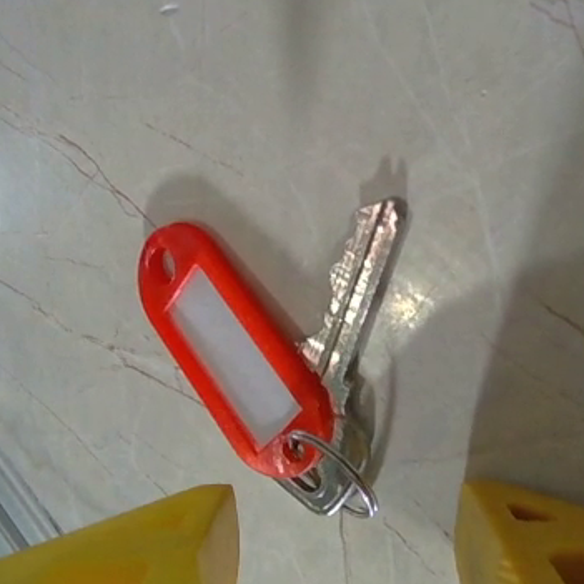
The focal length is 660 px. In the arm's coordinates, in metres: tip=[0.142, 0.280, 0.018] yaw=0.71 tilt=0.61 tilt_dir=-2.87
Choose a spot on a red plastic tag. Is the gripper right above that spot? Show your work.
Red plastic tag: at (233, 343)
Going straight down, the gripper lands at: (382, 486)
Gap right in the picture ≈ -0.029 m
Gap up in the picture ≈ 0.018 m
Picture right, in the arm's axes = (cos(yaw), sin(yaw)) = (cos(0.71), sin(0.71)) = (0.758, 0.652)
Picture up, in the arm's axes = (-sin(yaw), cos(yaw)) = (-0.652, 0.758)
Move = gap right × picture right + gap up × picture up = -0.029 × (0.758, 0.652) + 0.018 × (-0.652, 0.758) = (-0.034, -0.005) m
Target = tip + move = (0.142, 0.280) + (-0.034, -0.005) = (0.108, 0.275) m
Length of the move = √((-0.034)² + (-0.005)²) = 0.034 m
Lined up (within 0.02 m)? 0.034 ≥ 0.02, so no
